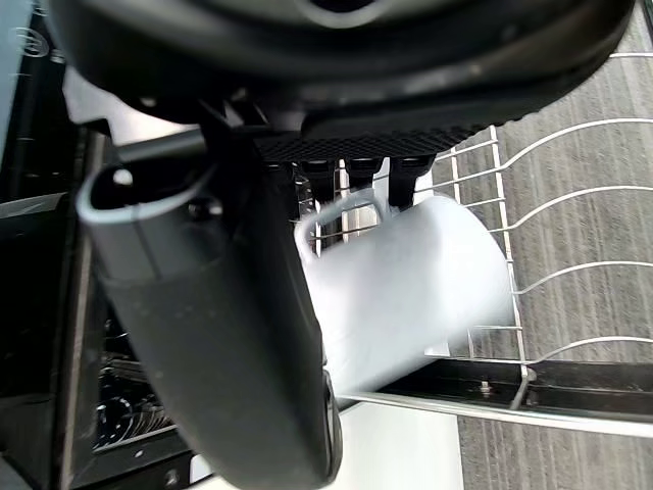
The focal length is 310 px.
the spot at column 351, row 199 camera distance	15.4cm
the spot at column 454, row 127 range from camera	7.4cm
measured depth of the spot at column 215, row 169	5.0cm
